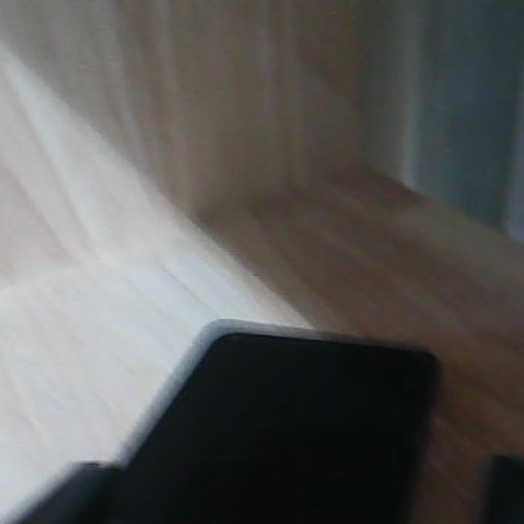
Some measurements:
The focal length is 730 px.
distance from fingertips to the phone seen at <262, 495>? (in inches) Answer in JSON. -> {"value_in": 2.8}
